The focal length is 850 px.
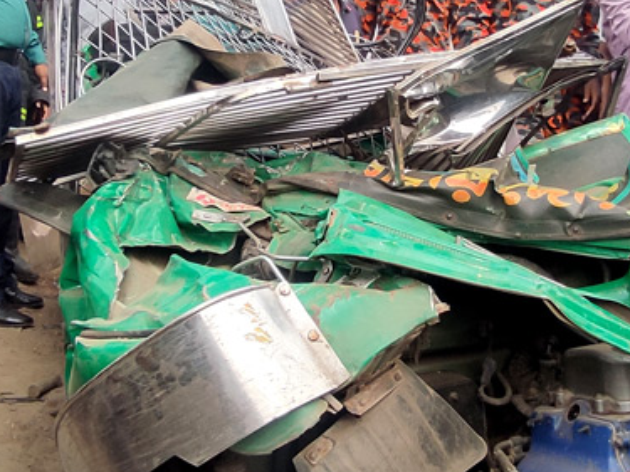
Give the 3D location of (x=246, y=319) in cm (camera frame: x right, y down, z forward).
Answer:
(-11, 14, 145)

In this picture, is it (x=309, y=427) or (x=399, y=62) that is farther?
(x=399, y=62)

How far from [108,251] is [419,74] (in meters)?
0.86

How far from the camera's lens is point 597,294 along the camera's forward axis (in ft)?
5.73

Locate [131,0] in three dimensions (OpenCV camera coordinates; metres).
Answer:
(-0.73, -0.95, 3.36)

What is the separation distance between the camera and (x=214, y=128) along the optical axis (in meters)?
2.41

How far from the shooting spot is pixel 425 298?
1576 mm

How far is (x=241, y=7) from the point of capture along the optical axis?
3658 millimetres

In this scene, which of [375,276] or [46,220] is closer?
[375,276]

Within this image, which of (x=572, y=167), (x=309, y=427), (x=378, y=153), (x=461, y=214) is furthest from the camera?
(x=378, y=153)

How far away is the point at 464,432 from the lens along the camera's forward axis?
166 centimetres

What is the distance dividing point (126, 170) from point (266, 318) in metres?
1.02

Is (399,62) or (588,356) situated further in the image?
(399,62)

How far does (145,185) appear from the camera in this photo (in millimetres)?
2211

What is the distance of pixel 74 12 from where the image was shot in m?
3.27

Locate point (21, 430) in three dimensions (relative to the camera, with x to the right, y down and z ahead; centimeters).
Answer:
(-103, 67, 316)

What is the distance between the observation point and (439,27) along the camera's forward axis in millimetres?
4280

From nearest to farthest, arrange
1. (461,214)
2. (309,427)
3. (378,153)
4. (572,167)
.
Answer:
(309,427) < (461,214) < (572,167) < (378,153)

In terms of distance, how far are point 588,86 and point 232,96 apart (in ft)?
7.26

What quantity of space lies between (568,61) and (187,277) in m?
1.53

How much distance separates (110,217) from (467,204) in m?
0.86

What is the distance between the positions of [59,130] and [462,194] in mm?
1010

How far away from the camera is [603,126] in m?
2.46
